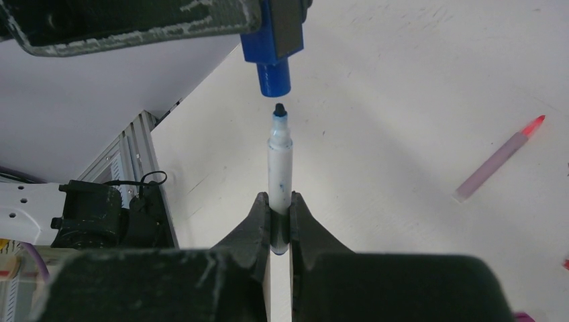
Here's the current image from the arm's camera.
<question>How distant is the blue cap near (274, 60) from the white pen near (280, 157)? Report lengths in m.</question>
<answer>Straight line: 0.036 m.</answer>
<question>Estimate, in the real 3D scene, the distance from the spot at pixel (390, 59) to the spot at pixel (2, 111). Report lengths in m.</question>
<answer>About 0.675 m apart.</answer>
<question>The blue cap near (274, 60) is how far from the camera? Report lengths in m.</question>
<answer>Looks like 0.071 m.</answer>
